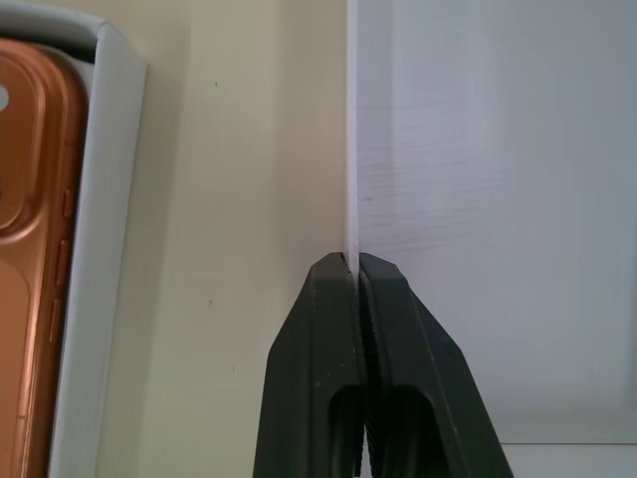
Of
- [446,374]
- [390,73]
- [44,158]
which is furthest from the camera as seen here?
[390,73]

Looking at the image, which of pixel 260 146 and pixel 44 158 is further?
pixel 260 146

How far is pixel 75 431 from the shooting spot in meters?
0.094

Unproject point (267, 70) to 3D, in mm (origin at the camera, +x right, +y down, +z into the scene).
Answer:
(-13, -46, 107)

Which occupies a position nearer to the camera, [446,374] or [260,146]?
[446,374]

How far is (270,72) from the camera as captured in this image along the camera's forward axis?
0.350ft

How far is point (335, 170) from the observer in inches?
4.29

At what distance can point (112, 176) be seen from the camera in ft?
0.319

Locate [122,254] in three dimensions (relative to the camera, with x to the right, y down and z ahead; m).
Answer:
(-0.053, 0.004, 0.109)

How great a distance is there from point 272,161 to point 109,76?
43 mm

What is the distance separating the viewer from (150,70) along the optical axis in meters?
0.108

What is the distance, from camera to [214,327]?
0.109 m

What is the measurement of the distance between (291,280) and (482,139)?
0.065 metres

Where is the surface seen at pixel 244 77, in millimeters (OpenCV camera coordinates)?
(-19, -44, 107)

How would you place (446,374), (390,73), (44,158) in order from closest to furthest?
1. (446,374)
2. (44,158)
3. (390,73)

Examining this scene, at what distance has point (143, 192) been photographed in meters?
0.109

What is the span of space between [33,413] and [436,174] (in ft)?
0.375

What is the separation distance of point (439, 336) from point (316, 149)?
0.062 meters

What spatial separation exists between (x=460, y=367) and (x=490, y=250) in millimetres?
55

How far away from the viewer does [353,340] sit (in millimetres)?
65

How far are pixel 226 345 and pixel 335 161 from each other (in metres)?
0.059

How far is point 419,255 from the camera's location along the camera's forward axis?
106mm

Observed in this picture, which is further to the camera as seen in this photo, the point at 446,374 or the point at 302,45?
the point at 302,45
